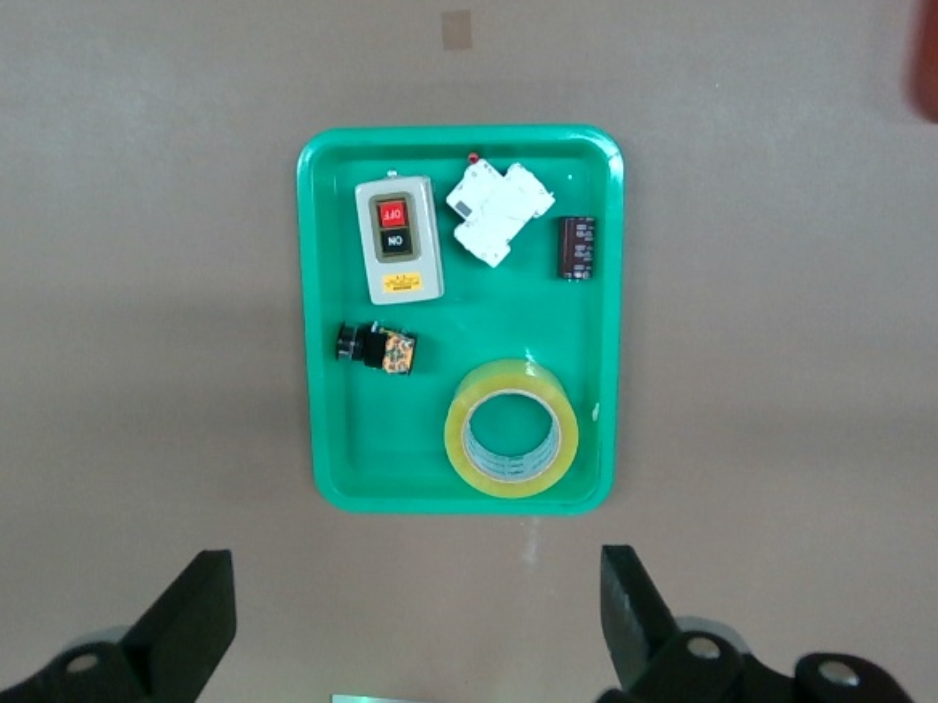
Does the tape show up to the left of the hand in the frame? Yes or no?
Answer: no
Which sideways direction should the gripper take to stay clear of the green tray near (x=378, y=422)?
Answer: right
Would a 20 centimeters advance of the gripper leave its fingertips short of the spot where they're even with the tape? Yes or no?
Answer: yes
